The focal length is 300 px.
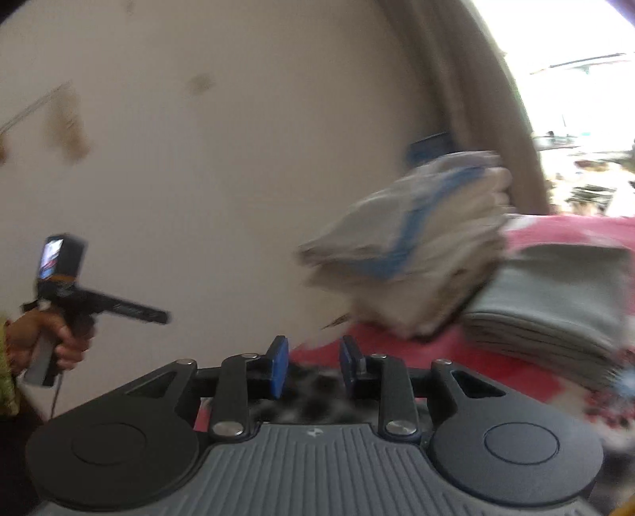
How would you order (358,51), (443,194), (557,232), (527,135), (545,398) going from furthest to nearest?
(358,51) → (527,135) → (557,232) → (443,194) → (545,398)

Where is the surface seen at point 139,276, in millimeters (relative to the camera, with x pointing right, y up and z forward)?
(-727, -14, 1050)

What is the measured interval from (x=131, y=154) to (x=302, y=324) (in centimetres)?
108.2

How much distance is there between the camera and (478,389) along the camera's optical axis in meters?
0.07

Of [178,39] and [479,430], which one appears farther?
[178,39]

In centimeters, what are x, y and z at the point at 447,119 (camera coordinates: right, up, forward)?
(71.2, 84.7, 136.1)

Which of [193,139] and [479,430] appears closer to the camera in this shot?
[479,430]

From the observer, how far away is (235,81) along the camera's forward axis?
1083 mm

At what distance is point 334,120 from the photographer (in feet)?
4.39

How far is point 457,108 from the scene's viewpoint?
4.190ft

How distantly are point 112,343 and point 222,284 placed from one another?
56.5 centimetres

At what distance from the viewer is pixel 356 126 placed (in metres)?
1.40

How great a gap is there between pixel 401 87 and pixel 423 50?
314 mm

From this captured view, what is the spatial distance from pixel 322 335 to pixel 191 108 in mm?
1070

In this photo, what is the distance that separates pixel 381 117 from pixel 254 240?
0.99m

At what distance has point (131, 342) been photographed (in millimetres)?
1046

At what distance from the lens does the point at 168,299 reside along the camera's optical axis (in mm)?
1113

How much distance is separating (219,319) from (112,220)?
628mm

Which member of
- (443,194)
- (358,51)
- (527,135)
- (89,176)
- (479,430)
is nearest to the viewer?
(479,430)

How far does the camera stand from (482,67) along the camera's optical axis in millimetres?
1049

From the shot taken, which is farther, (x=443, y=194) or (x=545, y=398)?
(x=443, y=194)

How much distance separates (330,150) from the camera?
135.6 centimetres

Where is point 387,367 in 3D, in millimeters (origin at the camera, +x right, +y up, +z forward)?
(22, -30, 89)
